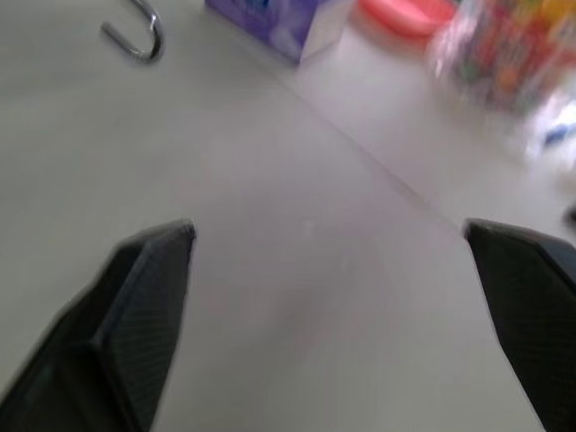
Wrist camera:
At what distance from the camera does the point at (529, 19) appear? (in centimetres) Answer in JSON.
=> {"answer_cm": 36.6}
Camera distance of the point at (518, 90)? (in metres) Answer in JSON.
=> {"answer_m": 0.409}
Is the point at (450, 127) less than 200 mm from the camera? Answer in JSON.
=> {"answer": false}
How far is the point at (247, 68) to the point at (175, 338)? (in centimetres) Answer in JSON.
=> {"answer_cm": 32.6}
